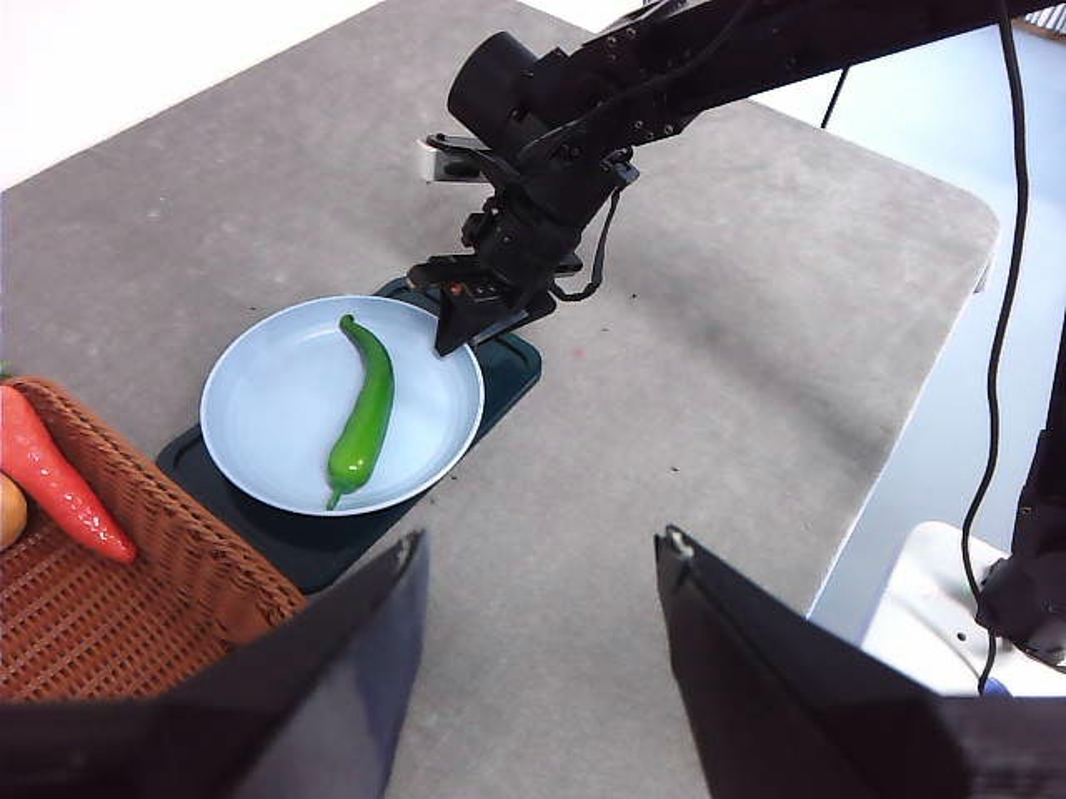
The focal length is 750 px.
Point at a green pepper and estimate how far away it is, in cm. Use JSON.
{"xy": [353, 456], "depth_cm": 52.4}
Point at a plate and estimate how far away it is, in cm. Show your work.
Location: (283, 387)
Edge pixels: (200, 406), (482, 406)
Apparent size = 482 − 200 = 282 px
Physical size ≈ 20.1 cm
Distance from the camera = focal length × physical size ÷ apparent size = 750 × 20.1 ÷ 282 = 53.5 cm
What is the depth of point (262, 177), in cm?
74.1
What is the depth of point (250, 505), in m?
0.523
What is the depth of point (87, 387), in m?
0.574
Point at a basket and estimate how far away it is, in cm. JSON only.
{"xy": [94, 628], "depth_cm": 45.7}
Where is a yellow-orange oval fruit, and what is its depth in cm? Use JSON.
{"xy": [12, 503], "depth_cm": 45.8}
